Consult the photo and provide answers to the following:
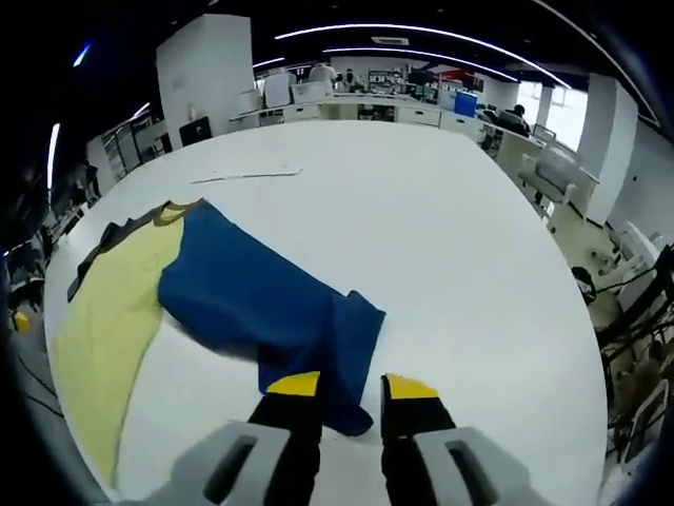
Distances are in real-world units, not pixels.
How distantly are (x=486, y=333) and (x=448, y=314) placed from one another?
0.039 meters

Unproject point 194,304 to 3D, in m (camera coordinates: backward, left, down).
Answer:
(-0.158, 0.133, 0.027)

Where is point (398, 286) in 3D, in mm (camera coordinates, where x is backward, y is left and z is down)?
(-196, -45, 12)

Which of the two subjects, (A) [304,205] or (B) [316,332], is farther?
(A) [304,205]

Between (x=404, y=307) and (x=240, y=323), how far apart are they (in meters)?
0.133

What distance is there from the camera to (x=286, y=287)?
18.7 centimetres

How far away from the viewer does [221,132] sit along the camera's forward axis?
6.343 ft

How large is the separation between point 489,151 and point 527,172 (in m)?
1.665

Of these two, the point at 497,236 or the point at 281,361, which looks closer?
the point at 281,361

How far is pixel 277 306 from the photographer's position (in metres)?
0.171

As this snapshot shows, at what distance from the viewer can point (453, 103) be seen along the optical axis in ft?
5.597

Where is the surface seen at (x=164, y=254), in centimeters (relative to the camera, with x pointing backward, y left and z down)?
(-23.2, 25.6, -2.5)

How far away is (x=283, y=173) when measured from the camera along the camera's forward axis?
38.2 centimetres

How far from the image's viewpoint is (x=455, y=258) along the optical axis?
0.218 m

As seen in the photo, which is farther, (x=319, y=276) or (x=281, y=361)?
(x=319, y=276)

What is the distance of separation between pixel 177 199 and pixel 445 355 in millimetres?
547

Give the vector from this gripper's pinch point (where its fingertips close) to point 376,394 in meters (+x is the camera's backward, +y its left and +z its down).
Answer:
(-0.005, -0.008, 0.027)

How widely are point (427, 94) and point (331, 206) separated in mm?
5546

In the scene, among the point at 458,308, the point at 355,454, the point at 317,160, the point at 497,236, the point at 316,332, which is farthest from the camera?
the point at 317,160

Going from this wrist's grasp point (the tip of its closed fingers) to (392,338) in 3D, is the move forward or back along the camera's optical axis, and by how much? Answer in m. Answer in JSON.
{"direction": "forward", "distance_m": 0.034}

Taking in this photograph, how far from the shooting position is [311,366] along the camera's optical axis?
138mm

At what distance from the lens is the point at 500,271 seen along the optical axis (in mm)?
205

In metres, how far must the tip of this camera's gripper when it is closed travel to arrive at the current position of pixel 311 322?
0.055

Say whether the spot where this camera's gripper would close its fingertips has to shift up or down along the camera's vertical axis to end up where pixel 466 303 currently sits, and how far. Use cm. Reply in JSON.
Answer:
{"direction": "up", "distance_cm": 2.8}

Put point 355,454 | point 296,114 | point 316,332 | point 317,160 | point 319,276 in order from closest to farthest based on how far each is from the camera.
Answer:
point 355,454
point 316,332
point 319,276
point 317,160
point 296,114

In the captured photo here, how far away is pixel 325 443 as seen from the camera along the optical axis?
0.110 meters
